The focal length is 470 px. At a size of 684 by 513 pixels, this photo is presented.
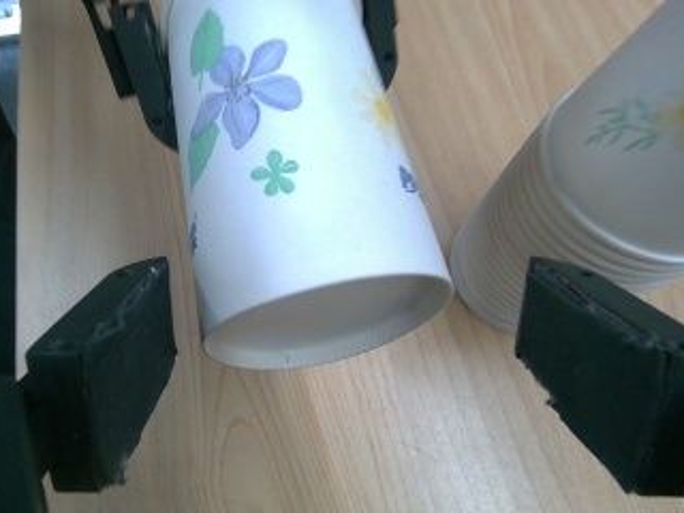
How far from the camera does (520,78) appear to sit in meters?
0.307

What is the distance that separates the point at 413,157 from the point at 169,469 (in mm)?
207

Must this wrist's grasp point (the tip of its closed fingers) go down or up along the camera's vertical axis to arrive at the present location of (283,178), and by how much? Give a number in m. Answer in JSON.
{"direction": "up", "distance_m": 0.024}

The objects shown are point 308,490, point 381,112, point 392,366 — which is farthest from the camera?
point 392,366

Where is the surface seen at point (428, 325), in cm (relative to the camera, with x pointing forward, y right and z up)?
(23.7, 4.3, -3.5)

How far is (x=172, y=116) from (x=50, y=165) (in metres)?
0.182

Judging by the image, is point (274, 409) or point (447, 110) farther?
point (447, 110)

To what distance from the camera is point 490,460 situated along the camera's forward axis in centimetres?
21.4

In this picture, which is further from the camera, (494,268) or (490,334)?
(490,334)

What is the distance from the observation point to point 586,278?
8.9cm

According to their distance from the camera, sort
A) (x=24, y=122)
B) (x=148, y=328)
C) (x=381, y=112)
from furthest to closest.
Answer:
(x=24, y=122) > (x=381, y=112) > (x=148, y=328)

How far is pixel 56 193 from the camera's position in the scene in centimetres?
24.7

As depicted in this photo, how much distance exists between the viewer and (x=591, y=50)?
0.321m

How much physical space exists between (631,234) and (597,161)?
0.079 ft

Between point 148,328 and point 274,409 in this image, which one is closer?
point 148,328

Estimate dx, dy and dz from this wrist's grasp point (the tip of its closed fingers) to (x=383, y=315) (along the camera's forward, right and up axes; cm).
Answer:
(0.4, 1.1, -0.6)

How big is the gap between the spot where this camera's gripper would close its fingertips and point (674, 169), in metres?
0.090

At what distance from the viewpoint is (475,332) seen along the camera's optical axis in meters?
0.237

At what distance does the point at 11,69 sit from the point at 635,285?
1.290 m

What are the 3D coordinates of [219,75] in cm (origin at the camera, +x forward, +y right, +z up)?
(10.3, -2.8, 4.1)

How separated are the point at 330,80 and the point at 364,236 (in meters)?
0.038

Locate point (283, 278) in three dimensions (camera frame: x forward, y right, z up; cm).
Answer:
(8.6, -1.1, -0.4)

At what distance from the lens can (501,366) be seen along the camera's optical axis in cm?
23.1

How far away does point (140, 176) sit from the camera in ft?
0.837

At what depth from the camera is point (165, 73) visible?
0.117 m

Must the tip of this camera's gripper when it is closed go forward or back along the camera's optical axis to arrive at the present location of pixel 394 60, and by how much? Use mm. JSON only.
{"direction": "forward", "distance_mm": 28}

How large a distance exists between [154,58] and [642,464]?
0.130m
